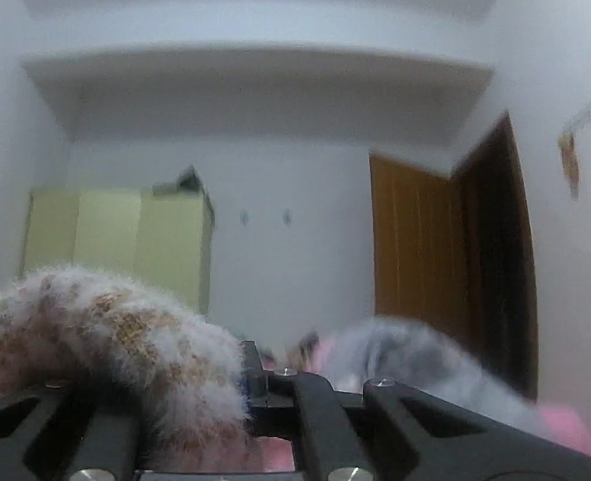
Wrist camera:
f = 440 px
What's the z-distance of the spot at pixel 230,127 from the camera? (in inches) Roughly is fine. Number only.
111

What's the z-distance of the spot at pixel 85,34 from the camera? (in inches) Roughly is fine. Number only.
81

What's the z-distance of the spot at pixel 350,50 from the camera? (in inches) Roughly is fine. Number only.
82

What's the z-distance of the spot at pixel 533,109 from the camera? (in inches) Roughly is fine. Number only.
72

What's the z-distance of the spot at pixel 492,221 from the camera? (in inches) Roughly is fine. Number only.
91

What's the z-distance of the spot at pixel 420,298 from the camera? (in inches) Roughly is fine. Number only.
96

